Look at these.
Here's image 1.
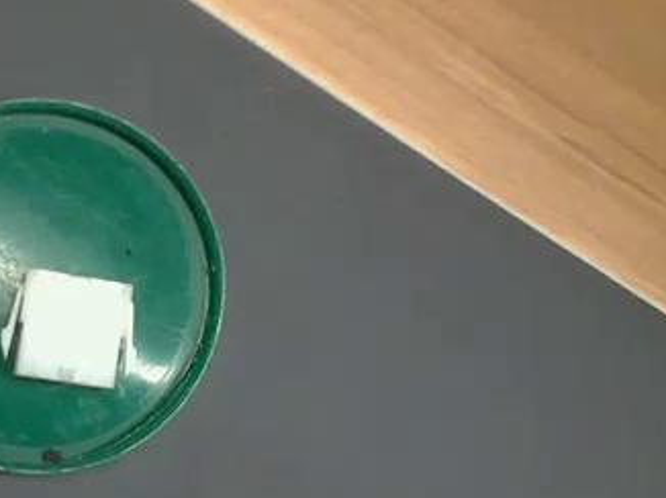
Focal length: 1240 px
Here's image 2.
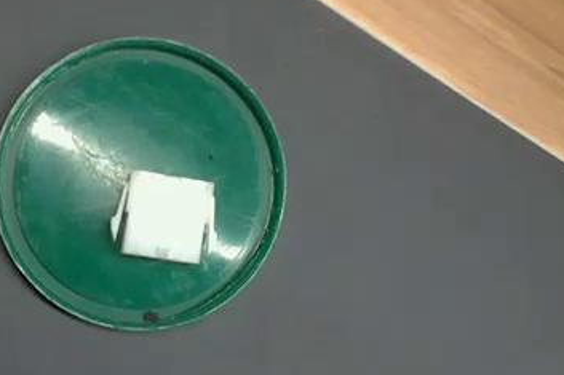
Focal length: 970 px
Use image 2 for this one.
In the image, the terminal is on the left.
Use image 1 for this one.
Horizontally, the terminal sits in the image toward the left.
